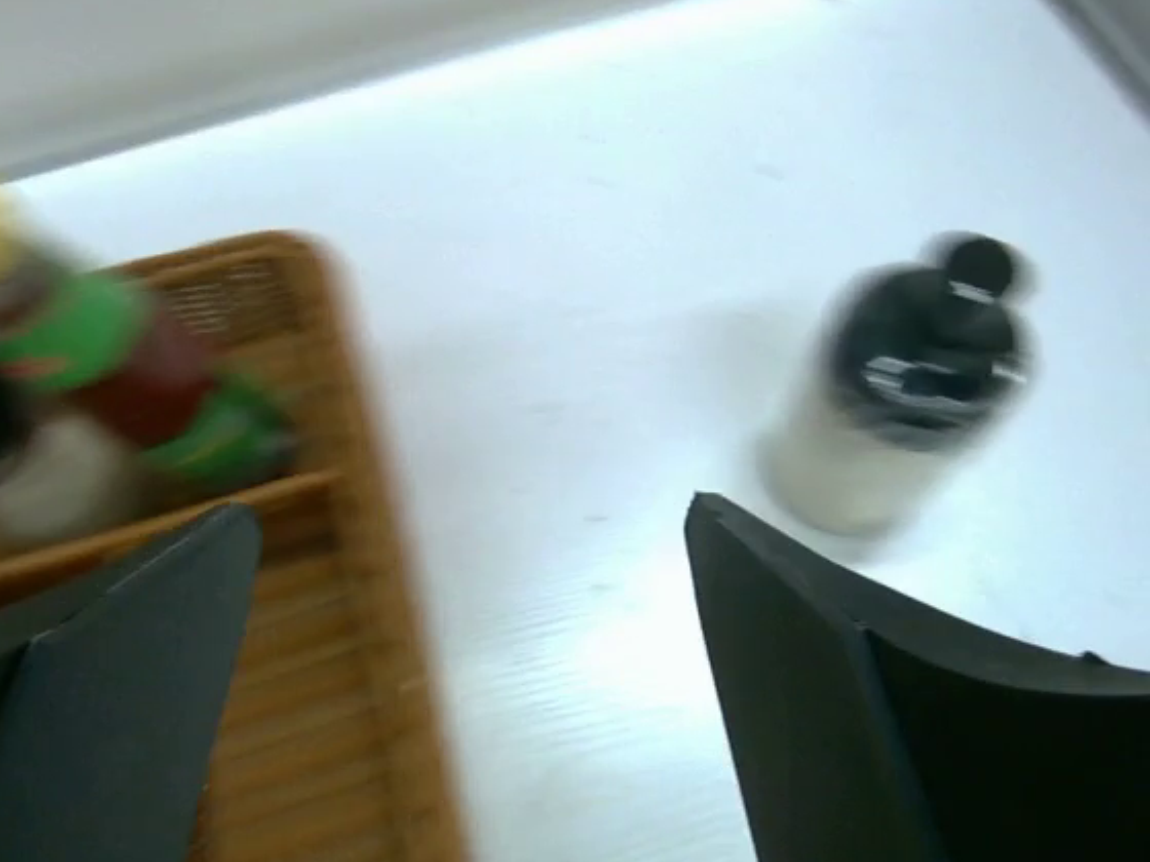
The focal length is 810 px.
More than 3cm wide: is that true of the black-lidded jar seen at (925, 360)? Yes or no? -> Yes
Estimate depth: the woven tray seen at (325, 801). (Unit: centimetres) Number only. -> 30.3
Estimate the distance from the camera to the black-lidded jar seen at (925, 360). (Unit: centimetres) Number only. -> 23.4
